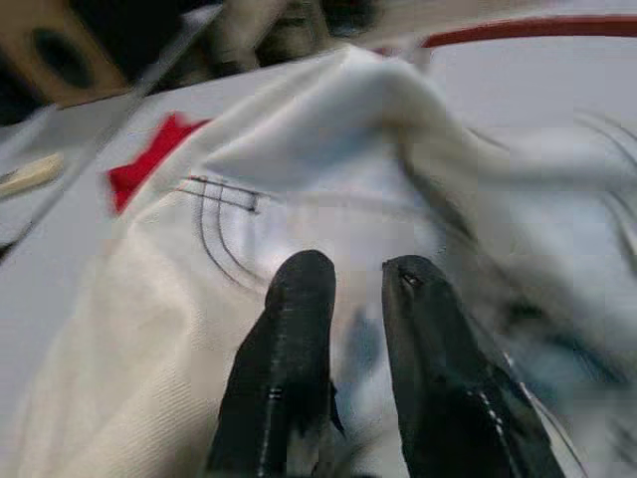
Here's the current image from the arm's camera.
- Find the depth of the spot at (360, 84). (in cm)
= 11.4
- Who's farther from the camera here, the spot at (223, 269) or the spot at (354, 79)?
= spot at (223, 269)
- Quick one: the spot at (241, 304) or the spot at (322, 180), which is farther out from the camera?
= spot at (322, 180)
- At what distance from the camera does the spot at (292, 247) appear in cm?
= 14.7
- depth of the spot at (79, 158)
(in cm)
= 59.7
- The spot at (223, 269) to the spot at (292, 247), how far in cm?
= 2.6
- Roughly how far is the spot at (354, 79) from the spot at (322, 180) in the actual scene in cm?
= 4.3
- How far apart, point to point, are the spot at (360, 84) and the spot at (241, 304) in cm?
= 7.5
